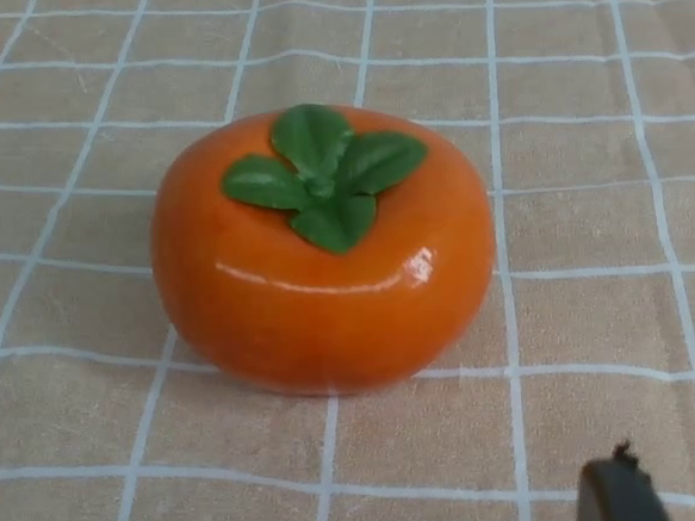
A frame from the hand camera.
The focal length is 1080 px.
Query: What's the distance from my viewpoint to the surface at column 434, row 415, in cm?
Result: ~28.2 centimetres
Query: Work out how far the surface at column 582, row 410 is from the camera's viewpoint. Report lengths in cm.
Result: ~28.1 centimetres
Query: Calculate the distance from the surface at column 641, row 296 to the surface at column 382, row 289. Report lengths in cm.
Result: ~9.7 centimetres
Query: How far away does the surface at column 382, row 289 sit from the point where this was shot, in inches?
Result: ~9.9 inches
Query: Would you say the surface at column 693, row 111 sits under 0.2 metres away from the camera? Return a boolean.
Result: False
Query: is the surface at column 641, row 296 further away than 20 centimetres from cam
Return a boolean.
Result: True
